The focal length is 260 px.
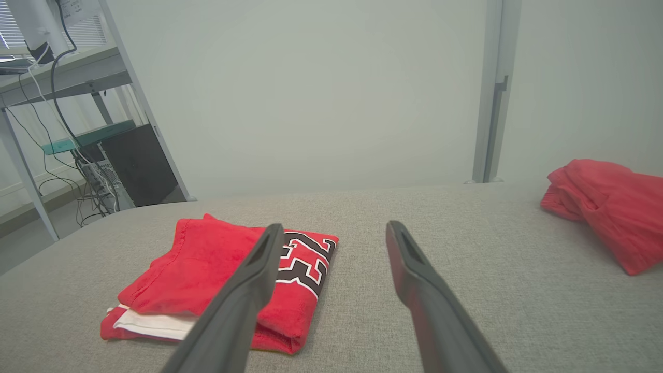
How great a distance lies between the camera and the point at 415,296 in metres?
0.077

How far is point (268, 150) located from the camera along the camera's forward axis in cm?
79.9

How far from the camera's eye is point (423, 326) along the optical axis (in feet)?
0.231

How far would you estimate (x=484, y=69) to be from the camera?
0.590m

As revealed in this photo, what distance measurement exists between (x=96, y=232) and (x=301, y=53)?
24.05 inches

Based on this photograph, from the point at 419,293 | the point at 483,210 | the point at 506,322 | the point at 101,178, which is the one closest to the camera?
the point at 419,293

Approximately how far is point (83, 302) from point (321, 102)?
0.630 meters

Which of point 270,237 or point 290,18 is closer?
point 270,237

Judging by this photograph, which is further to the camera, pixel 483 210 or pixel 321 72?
pixel 321 72

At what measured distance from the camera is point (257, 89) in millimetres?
713

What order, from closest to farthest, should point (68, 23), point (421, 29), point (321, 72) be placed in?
point (421, 29)
point (321, 72)
point (68, 23)

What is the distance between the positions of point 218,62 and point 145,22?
0.228 metres

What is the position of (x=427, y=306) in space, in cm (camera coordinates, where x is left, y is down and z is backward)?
(-2.6, 2.7, -7.0)

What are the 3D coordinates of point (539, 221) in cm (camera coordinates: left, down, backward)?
(-25.7, 1.6, -31.0)

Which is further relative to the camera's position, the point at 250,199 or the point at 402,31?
the point at 402,31

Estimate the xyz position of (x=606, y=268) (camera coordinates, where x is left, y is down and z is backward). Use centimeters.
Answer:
(-26.3, 5.7, -23.3)

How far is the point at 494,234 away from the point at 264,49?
2.223ft

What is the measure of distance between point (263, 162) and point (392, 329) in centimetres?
71.5

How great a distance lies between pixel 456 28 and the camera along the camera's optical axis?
0.564 metres

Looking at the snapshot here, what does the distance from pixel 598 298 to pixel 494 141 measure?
21.97 inches

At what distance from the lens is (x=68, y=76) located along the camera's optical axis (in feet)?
2.918

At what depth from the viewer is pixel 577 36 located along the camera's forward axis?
0.522 m

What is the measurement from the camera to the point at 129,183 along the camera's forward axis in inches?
57.14
